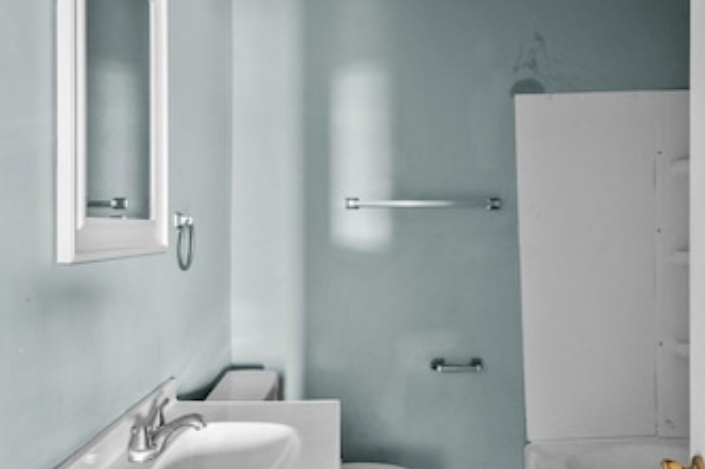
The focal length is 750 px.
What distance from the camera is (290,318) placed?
2917mm

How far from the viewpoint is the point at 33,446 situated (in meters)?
1.25

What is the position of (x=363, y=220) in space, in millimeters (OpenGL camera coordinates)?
(44, 55, -2909)

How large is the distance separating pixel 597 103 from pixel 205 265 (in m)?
1.61

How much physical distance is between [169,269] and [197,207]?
1.22ft

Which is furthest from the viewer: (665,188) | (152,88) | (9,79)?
(665,188)

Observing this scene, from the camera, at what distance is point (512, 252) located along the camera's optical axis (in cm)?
292

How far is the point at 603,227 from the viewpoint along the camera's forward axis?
9.53ft

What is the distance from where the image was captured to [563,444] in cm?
288

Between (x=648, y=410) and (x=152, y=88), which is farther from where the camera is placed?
(x=648, y=410)

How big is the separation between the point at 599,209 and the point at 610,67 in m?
0.57

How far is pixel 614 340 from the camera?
9.56 ft

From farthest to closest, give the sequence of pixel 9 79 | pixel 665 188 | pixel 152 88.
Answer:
1. pixel 665 188
2. pixel 152 88
3. pixel 9 79

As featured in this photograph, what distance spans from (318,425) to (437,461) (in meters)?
1.31

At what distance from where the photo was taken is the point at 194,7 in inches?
91.2

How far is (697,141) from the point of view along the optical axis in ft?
3.84

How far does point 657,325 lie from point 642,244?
0.32m

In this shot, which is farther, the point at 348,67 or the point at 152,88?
the point at 348,67

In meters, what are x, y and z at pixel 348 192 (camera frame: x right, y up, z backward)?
(-0.01, 0.16, -2.90)

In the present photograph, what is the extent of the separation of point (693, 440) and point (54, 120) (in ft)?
3.89

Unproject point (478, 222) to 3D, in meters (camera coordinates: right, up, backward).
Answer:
(0.49, 0.05, -2.92)

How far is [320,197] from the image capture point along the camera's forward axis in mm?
2904
